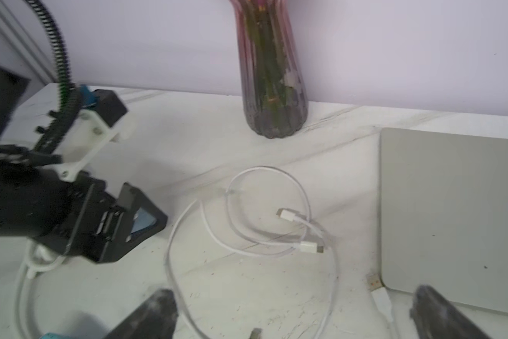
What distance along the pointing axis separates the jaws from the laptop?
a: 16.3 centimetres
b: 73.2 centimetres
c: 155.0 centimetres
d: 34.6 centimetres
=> a
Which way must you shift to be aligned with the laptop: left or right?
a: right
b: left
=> a
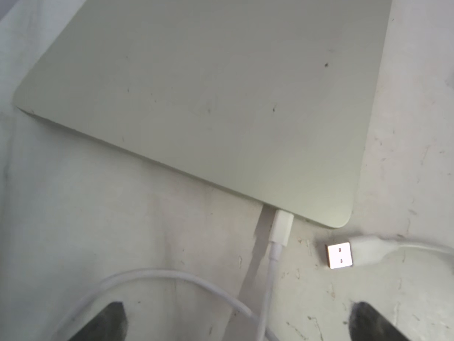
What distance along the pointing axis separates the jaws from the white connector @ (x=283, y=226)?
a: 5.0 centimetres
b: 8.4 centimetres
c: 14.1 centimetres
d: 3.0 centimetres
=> a
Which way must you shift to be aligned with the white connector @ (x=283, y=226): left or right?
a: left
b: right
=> b
